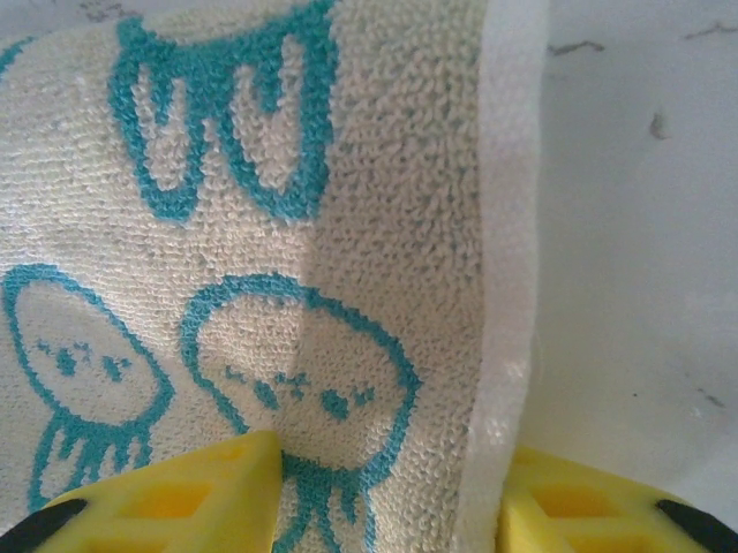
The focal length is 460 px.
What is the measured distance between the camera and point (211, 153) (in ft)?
0.247

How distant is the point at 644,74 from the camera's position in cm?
6.5

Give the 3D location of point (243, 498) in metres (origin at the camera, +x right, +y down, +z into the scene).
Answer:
(-0.019, 0.034, 0.070)

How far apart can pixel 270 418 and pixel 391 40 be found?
0.071 m

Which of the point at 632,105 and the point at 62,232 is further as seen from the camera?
the point at 62,232

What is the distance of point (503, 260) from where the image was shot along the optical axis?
6.6cm

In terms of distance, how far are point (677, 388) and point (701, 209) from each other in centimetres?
3.1

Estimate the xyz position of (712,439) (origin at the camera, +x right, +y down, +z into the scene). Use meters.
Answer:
(0.059, 0.027, 0.077)

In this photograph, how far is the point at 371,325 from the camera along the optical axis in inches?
3.00

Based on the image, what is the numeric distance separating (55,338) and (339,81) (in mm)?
97

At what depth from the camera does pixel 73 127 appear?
0.084m

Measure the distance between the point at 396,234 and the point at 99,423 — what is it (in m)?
0.095

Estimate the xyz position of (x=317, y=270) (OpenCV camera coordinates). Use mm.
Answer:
(-8, -2, 75)

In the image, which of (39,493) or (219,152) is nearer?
(219,152)

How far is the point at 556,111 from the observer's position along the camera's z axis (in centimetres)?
7.0

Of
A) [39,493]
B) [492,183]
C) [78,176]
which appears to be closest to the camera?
[492,183]

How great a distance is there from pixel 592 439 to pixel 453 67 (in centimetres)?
7.0

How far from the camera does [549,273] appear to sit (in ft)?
0.256

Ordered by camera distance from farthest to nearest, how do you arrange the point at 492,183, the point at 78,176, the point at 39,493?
the point at 39,493 > the point at 78,176 > the point at 492,183

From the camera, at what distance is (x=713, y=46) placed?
61 millimetres

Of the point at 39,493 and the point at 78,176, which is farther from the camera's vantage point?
the point at 39,493

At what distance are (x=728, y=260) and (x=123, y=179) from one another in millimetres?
102

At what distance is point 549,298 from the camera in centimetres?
7.9
